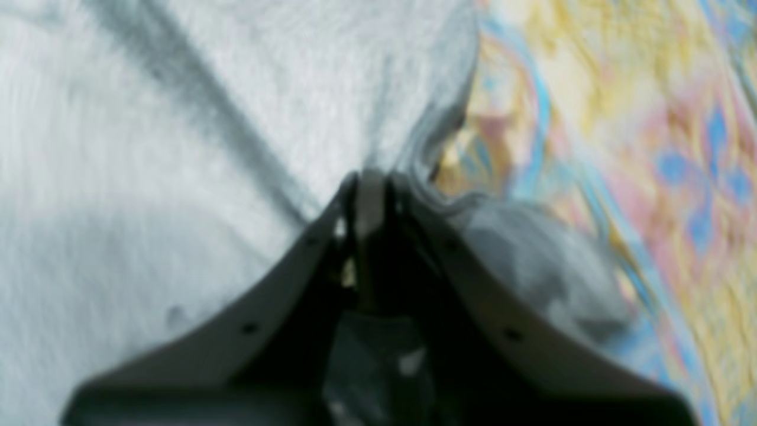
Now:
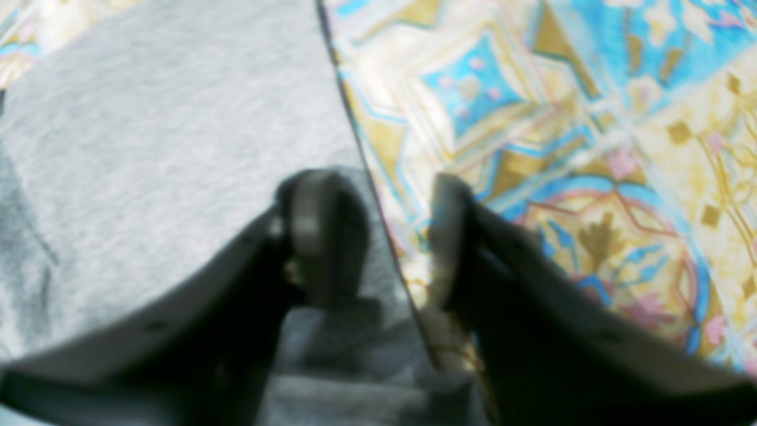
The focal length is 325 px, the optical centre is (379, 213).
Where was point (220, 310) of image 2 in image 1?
on the gripper
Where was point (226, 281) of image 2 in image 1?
on the gripper
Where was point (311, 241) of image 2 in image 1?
moved
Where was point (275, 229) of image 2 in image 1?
on the gripper
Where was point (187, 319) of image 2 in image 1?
on the gripper
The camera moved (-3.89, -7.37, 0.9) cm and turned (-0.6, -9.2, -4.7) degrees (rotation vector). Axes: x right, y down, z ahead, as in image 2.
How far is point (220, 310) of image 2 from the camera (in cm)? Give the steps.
Same point in image 1: it moves with the camera, so can't triangulate
Depth by eye ≈ 6.3 cm
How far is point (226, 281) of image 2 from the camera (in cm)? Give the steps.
Same point in image 1: it moves with the camera, so can't triangulate
Depth by eye ≈ 6.8 cm
